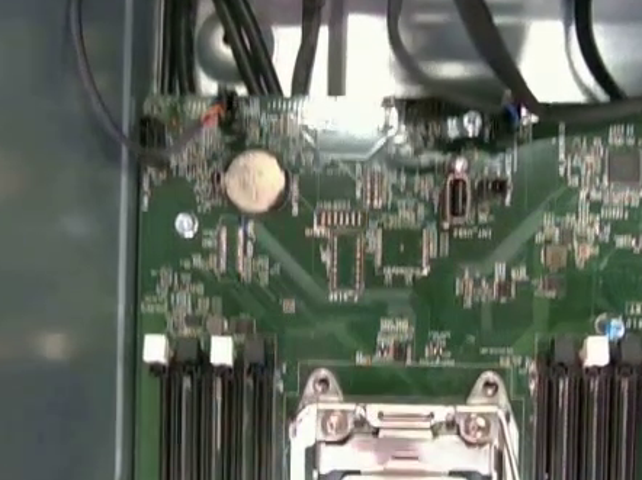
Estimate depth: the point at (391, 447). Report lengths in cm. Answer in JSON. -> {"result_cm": 17.8}
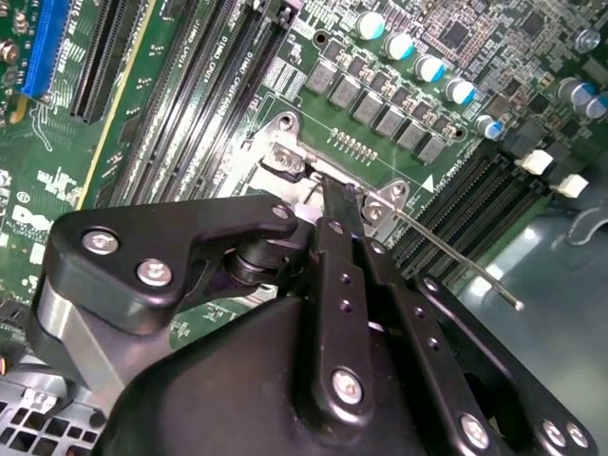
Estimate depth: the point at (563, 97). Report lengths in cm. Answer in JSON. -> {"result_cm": 14.1}
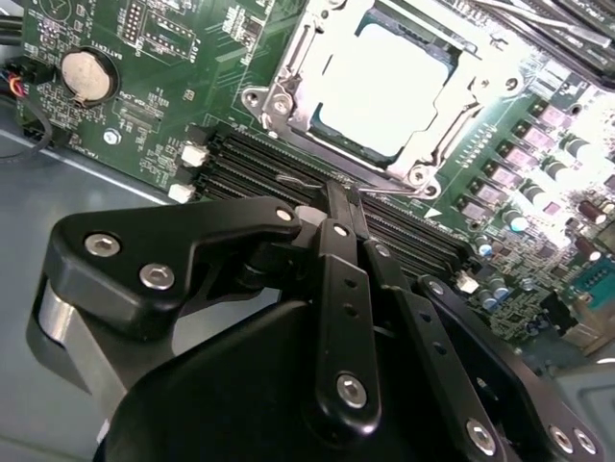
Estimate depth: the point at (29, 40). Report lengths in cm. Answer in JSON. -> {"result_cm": 15.8}
